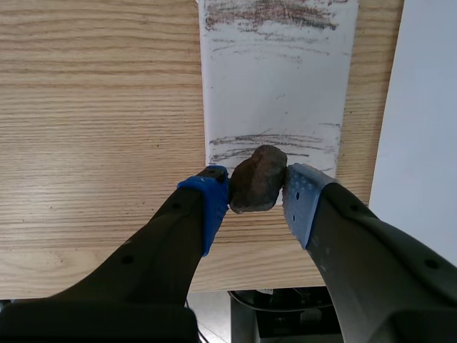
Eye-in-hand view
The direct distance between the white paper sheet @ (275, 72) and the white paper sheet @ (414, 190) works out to 103 mm.
